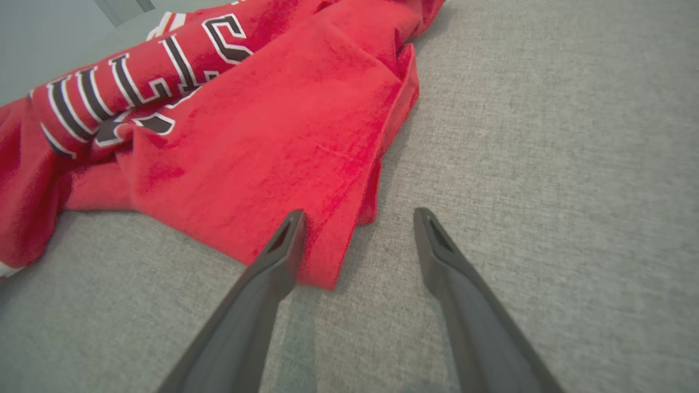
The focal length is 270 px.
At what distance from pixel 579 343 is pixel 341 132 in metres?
0.11

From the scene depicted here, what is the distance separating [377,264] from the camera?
10.5 cm

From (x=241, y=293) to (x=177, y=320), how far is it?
0.07 metres

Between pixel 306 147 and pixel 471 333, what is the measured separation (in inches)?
3.58

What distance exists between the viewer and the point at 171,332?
0.372 feet

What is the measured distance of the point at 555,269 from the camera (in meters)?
0.09

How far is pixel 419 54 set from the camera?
169mm

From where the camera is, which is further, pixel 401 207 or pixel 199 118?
pixel 199 118

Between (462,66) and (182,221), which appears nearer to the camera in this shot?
(182,221)

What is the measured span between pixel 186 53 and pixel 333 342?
0.18 m

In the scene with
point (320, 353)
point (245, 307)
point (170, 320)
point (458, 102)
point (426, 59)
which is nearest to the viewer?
point (245, 307)

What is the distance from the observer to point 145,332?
0.12 metres

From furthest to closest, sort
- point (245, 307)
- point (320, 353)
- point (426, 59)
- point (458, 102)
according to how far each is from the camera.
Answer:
point (426, 59), point (458, 102), point (320, 353), point (245, 307)

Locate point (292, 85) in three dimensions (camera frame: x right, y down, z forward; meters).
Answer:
(-0.030, -0.060, 0.146)

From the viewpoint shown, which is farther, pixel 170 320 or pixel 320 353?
pixel 170 320

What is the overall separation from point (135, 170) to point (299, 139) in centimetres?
8.2

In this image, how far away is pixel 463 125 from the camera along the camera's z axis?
13.0cm

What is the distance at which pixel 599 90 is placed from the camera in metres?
0.13

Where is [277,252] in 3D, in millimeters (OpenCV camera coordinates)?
(-22, 18, 85)

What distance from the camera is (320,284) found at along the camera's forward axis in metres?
0.10

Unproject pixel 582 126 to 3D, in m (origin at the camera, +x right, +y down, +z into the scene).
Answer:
(0.105, -0.031, 0.117)

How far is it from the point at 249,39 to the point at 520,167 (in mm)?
176

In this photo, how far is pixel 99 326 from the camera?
0.410 ft
